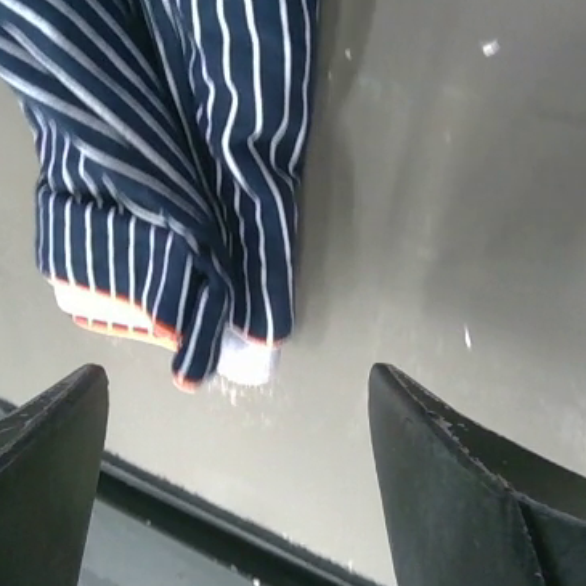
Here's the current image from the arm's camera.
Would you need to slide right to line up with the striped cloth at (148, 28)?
No
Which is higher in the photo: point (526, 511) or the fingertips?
The fingertips
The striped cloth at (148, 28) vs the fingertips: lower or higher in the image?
Higher
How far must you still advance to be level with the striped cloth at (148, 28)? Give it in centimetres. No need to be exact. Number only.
6
